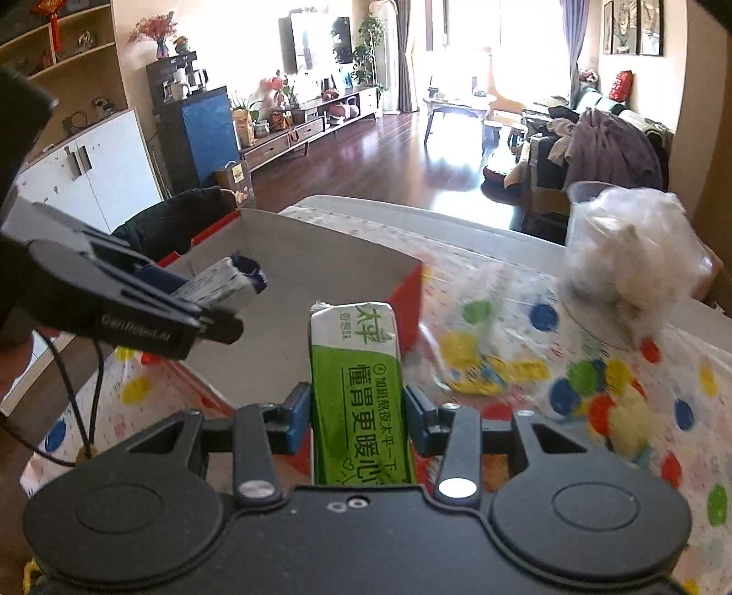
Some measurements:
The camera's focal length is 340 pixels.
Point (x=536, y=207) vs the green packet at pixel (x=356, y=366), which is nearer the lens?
That's the green packet at pixel (x=356, y=366).

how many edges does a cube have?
A cube has twelve edges.

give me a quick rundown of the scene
A gripper is working over a table with a colorful balloon-patterned cover, where there's an open box and a clear container with a plastic bag in it. A second gripper arm reaches in from the left. Behind the table is a bright living room with a dark wood floor, a couch, plants and a low TV cabinet.

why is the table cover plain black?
It isn't, it's white with colorful balloon shapes.

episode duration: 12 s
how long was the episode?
The episode lasted 12 s.

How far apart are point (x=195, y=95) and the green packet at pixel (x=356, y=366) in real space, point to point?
Straight line: 2.30 metres.

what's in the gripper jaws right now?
The jaws are holding a green and white packet with Chinese writing on it.

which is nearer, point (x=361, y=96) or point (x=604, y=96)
Point (x=604, y=96), I think.

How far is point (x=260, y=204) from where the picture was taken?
2.36 metres or so.

